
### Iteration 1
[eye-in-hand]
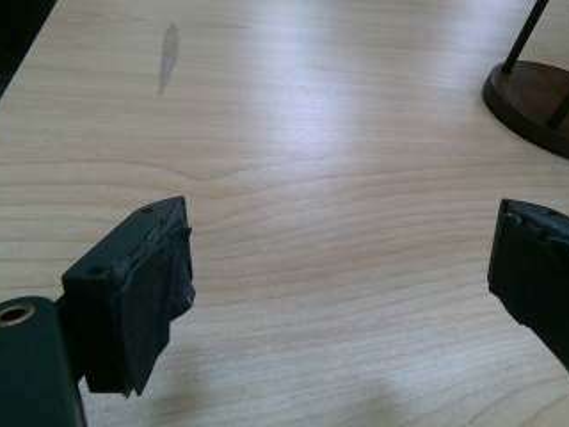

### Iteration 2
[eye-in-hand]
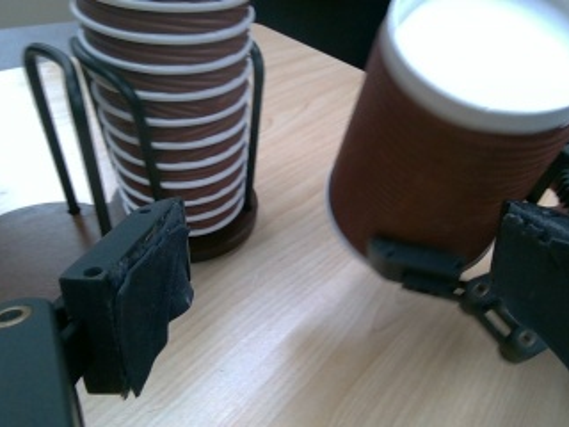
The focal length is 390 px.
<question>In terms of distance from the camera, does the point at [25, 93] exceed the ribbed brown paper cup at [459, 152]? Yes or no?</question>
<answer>yes</answer>
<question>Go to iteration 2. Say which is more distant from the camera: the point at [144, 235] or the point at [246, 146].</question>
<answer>the point at [246, 146]</answer>
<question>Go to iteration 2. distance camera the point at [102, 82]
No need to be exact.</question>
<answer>194 mm</answer>
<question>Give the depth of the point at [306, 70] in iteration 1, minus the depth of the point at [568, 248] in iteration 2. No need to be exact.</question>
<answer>177 mm</answer>
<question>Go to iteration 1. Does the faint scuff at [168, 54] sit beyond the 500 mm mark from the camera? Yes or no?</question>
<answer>no</answer>
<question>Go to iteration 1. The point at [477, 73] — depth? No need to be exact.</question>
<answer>283 mm</answer>
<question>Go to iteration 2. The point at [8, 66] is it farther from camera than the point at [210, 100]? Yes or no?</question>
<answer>yes</answer>
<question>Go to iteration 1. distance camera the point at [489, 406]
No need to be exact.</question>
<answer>115 mm</answer>
